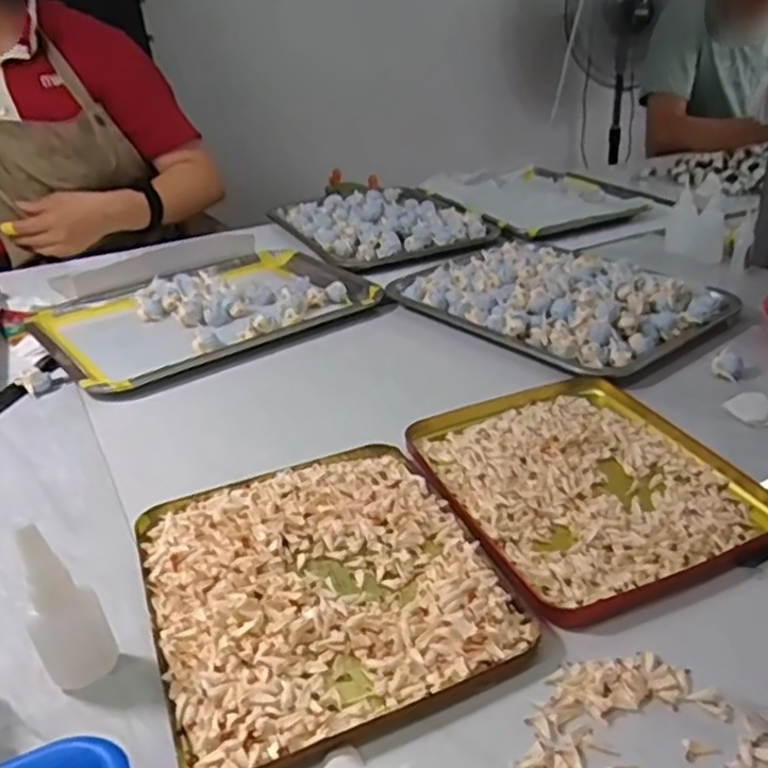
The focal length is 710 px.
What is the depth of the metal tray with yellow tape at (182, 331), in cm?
83.5
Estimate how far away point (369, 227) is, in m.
1.07
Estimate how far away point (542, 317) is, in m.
0.79
